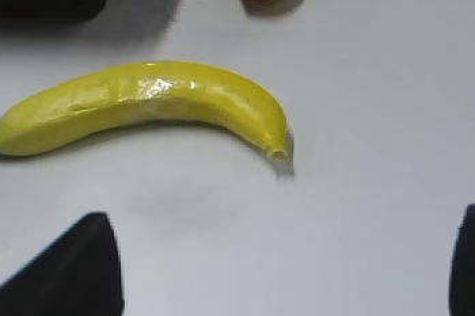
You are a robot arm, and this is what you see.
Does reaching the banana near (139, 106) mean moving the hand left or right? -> Left.
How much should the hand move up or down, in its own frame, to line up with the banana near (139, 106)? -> 89 mm down.
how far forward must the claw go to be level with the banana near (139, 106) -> 289 mm.
